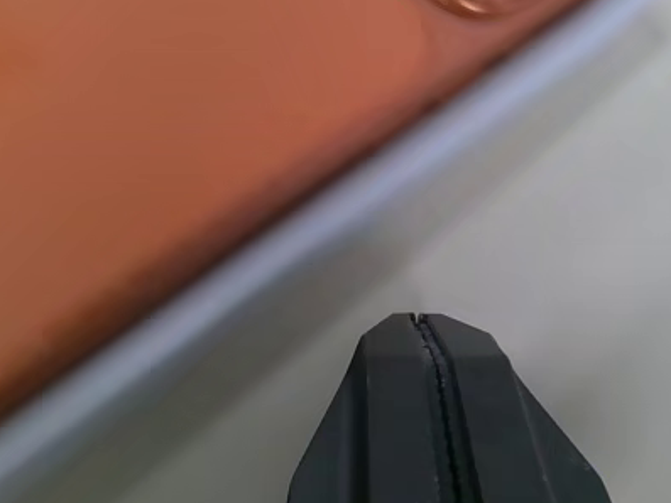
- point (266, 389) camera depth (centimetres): 9.3
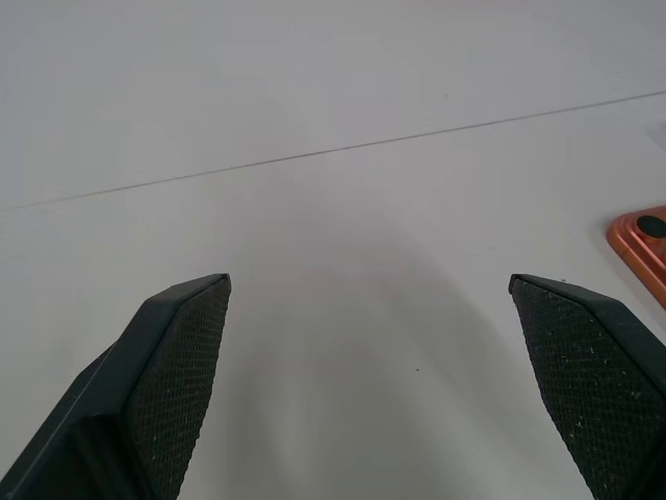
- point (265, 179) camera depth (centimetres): 18.0
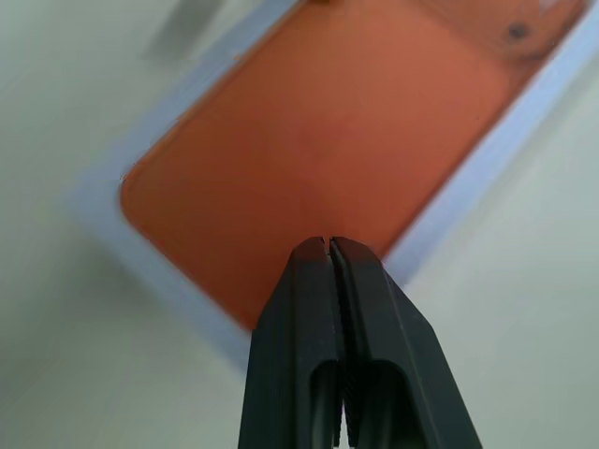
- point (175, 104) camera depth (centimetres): 11.1
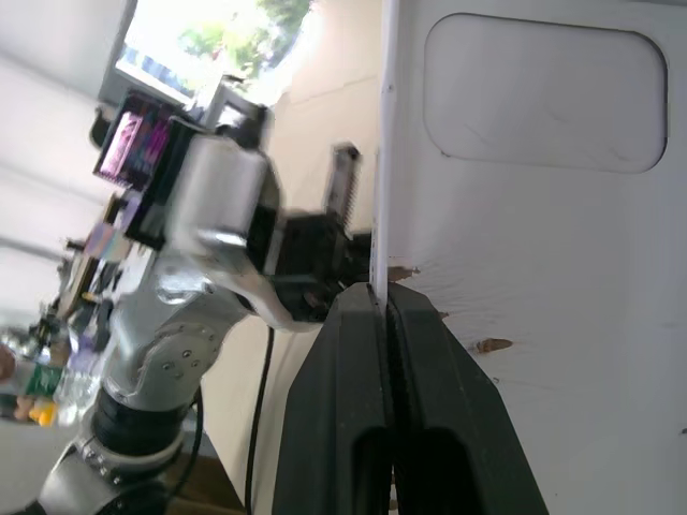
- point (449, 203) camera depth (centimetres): 12.2
